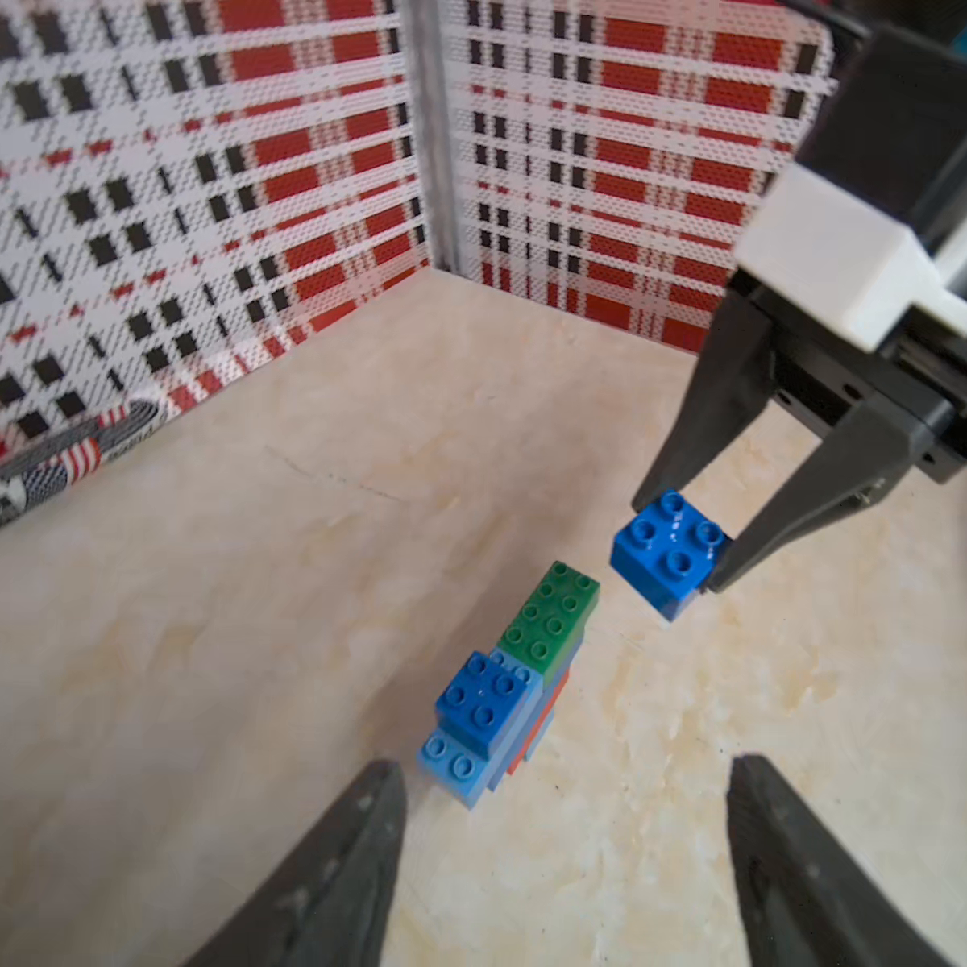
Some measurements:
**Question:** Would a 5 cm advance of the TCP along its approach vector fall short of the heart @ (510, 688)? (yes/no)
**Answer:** yes

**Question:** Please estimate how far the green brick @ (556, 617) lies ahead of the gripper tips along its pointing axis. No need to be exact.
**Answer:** 18 cm

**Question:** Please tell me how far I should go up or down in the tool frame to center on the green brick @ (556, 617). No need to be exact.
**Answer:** 11 cm down

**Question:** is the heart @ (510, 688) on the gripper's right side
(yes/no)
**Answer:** no

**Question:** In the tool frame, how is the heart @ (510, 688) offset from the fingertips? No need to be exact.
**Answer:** 2 cm left, 11 cm down and 12 cm forward

